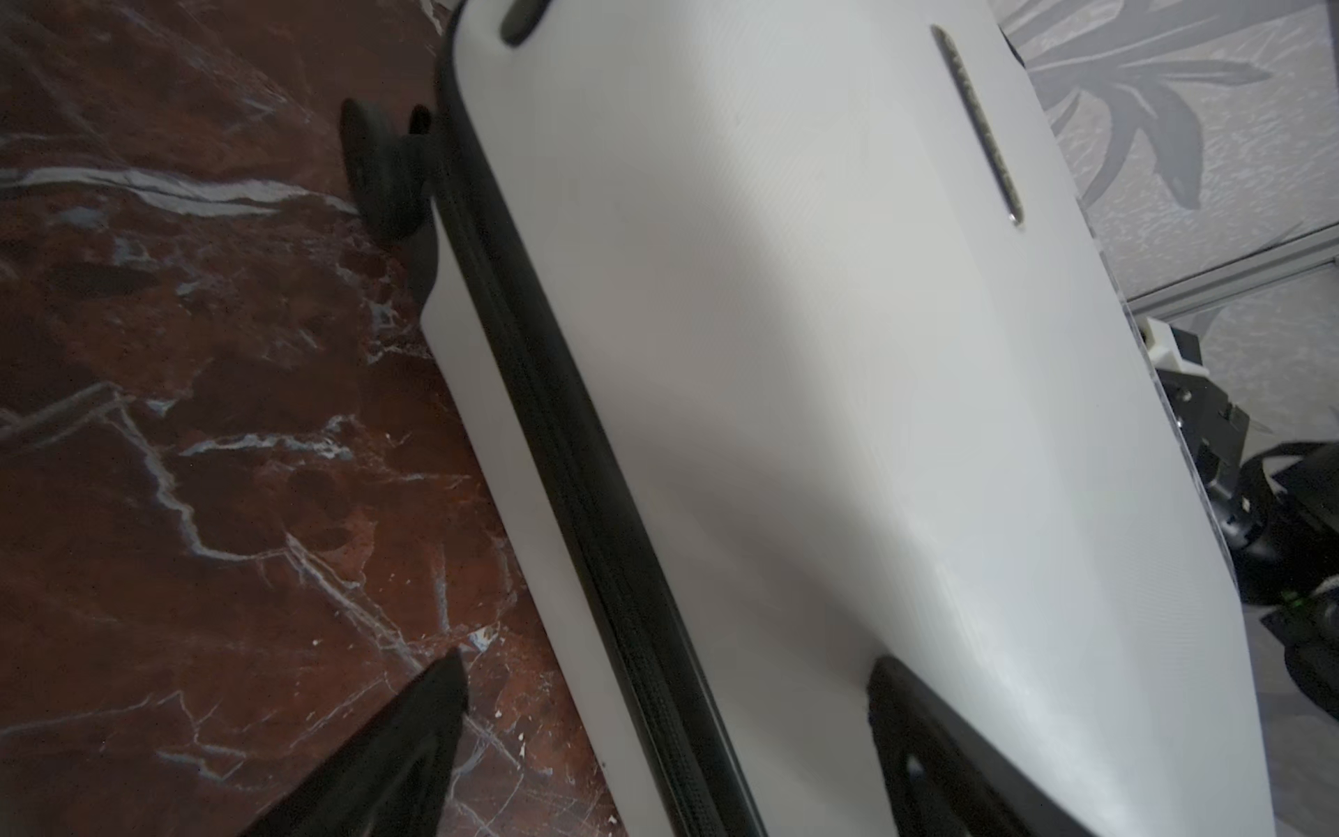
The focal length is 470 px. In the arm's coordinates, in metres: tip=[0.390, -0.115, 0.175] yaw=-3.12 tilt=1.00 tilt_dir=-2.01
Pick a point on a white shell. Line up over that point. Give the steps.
White shell: pixel (796, 364)
Spot straight below the gripper: (458, 653)
Error right in the picture: about 0.004 m
Error up in the picture: about 0.053 m
Picture right, in the arm's axes = (cos(yaw), sin(yaw)) = (cos(-3.12), sin(-3.12)) = (-1.000, -0.022)
Picture up, in the arm's axes = (-sin(yaw), cos(yaw)) = (0.022, -1.000)
Move = error right * picture right + error up * picture up = 0.004 * (-1.000, -0.022) + 0.053 * (0.022, -1.000) = (-0.003, -0.053) m
Goal = tip + move = (0.390, -0.115) + (-0.003, -0.053) = (0.387, -0.168) m
Distance to move = sqrt((-0.003)^2 + (-0.053)^2) = 0.053 m
Lined up to begin with (within 0.02 m)? 0.053 >= 0.02, so no
